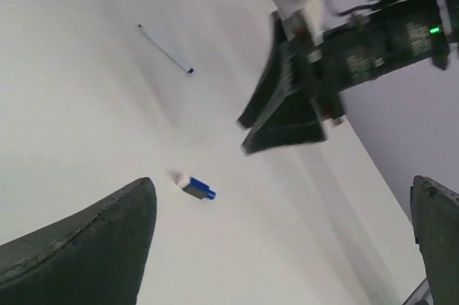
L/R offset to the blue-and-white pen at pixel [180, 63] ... left 13.5 cm
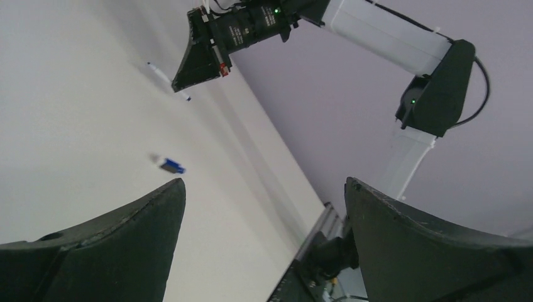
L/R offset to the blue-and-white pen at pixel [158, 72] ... left 19.2 cm
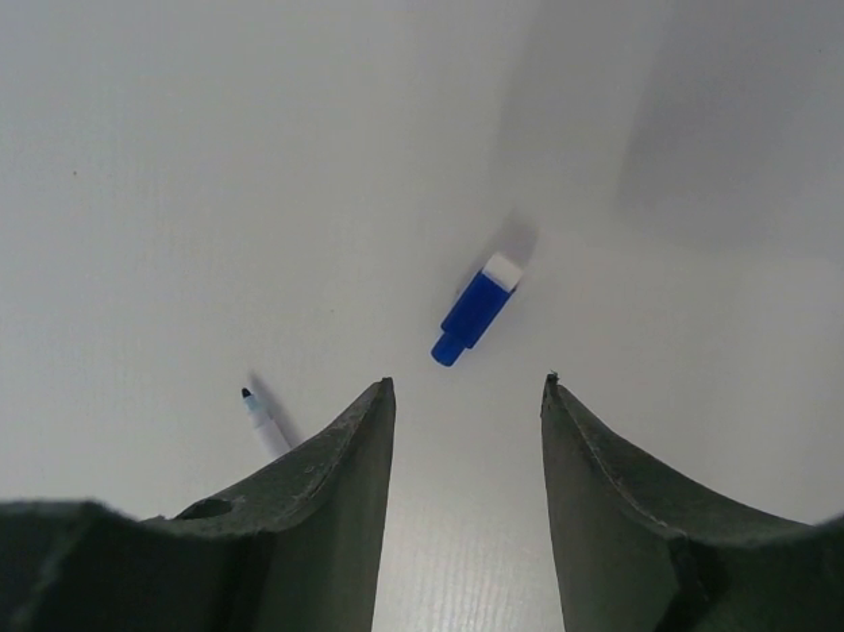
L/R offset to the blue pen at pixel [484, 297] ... right 0.5 cm
